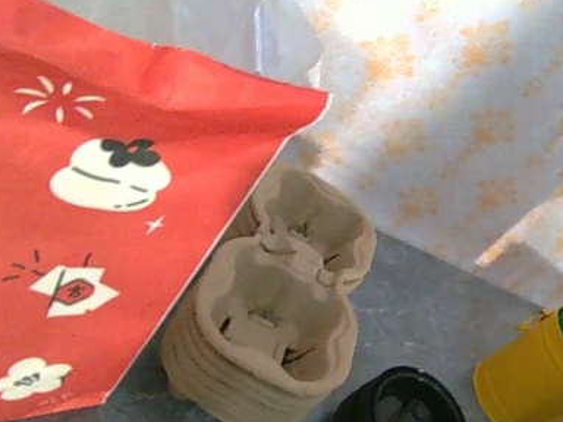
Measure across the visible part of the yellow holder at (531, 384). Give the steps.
Real span ≈ 8.5 cm
Edge pixels: (510, 344), (559, 419)
Apparent span = √((559 − 510)² + (419 − 344)²) = 90 px
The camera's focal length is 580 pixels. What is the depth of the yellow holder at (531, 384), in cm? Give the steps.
Distance = focal length × real span ÷ apparent span = 580 × 8.5 ÷ 90 = 54.8 cm
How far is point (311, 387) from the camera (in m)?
0.338
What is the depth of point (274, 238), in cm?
41.2
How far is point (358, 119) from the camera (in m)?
0.594
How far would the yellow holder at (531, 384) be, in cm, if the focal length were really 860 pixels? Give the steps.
Distance = focal length × real span ÷ apparent span = 860 × 8.5 ÷ 90 = 81.2 cm
